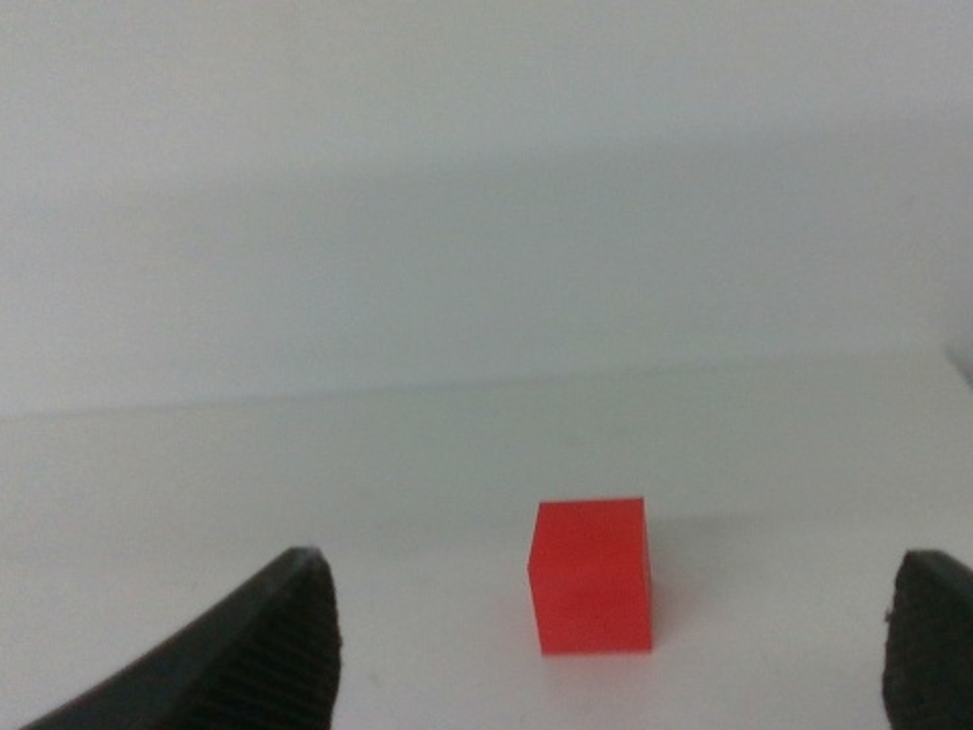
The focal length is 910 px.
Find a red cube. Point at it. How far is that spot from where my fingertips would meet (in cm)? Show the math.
Where the fingertips would meet: at (610, 617), depth ≈ 11.9 cm
Red cube: at (588, 576), depth ≈ 38.2 cm
Ahead = object depth − fingertip depth = 38.2 − 11.9 = 26.3 cm
Right of the fingertips ≈ 0.7 cm
Down from the fingertips ≈ 5.4 cm
Straight-line distance = √(ahead² + right² + down²) = √(26.3² + 0.7² + 5.4²) = 26.9 cm
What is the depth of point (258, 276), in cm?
65.7
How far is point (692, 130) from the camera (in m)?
0.59
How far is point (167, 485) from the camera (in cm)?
59.1
